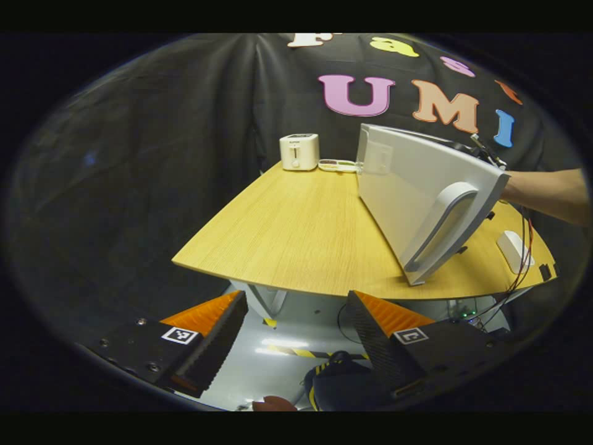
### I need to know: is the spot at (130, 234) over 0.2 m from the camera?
yes

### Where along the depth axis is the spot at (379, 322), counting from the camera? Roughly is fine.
about 0.09 m

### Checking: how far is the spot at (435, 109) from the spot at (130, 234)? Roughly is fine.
about 1.17 m

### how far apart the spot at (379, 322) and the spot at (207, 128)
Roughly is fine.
about 0.70 m

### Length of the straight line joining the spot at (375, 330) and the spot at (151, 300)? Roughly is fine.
about 0.71 m

